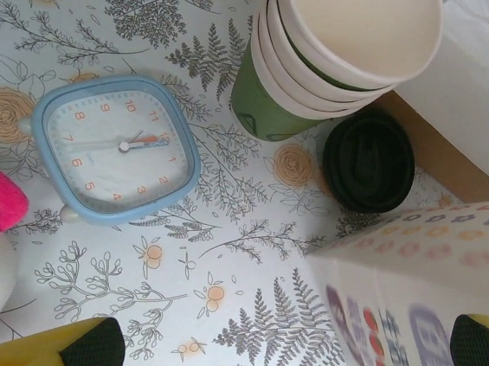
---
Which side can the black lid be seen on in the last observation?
right
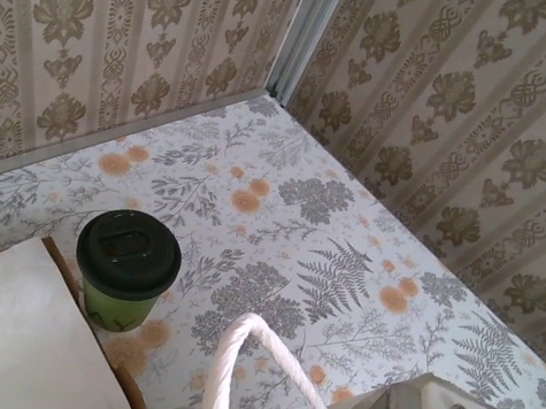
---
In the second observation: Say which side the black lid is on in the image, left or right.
left
